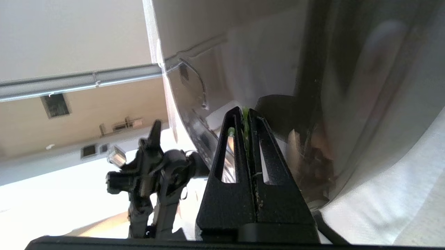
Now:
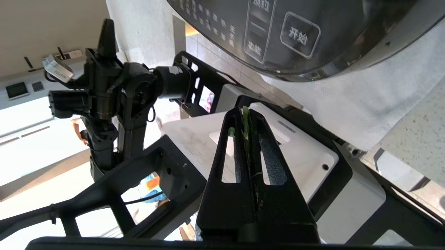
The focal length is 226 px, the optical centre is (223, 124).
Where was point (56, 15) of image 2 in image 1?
[129, 93]
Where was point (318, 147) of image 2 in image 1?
out of view
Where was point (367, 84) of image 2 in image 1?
[363, 197]
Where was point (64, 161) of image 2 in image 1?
[110, 218]
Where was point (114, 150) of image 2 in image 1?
[148, 224]
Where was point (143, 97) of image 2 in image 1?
[178, 178]
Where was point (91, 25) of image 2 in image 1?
[153, 100]
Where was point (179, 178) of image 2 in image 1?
out of view
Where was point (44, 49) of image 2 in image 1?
[115, 118]
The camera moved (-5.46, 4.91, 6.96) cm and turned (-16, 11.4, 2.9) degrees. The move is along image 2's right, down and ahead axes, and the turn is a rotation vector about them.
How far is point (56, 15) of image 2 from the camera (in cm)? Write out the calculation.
Match in image 1: (129, 93)
Lens distortion: small
With the camera's turn undone = (129, 93) rotated by (16, -11.4, -2.9) degrees = (55, 23)
Shift in y = 23 − 15 = 8 px, too small to triangulate
Depth by eye ≈ 201.4 cm
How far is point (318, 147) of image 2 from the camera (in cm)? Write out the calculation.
Match in image 1: out of view, so can't triangulate
Depth by eye ≈ 36.8 cm
